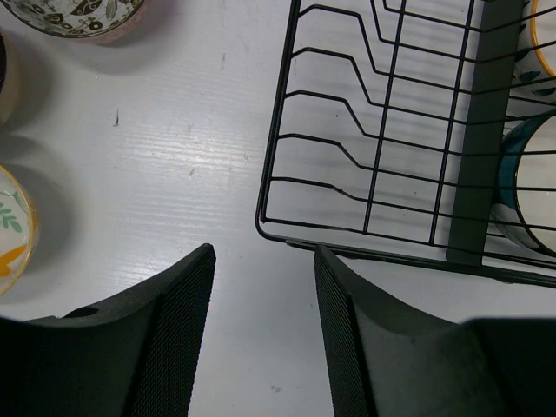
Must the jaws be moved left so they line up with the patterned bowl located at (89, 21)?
Yep
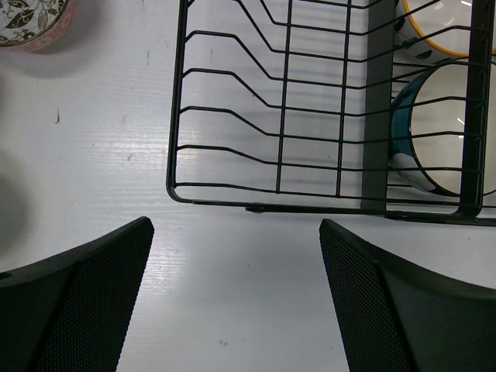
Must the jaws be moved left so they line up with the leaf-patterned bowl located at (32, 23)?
Yep
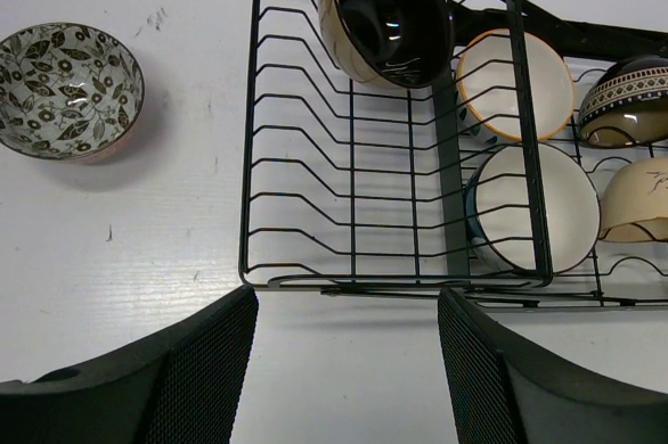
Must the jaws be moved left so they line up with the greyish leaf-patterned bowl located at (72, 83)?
Yep
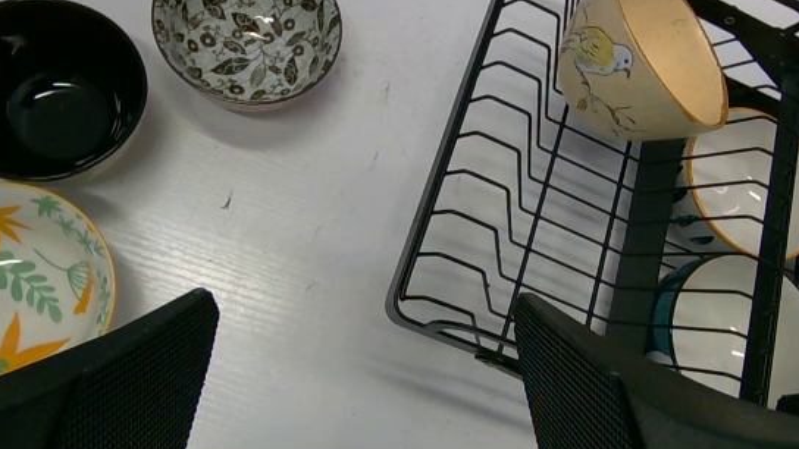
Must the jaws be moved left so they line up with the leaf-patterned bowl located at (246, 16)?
Yep
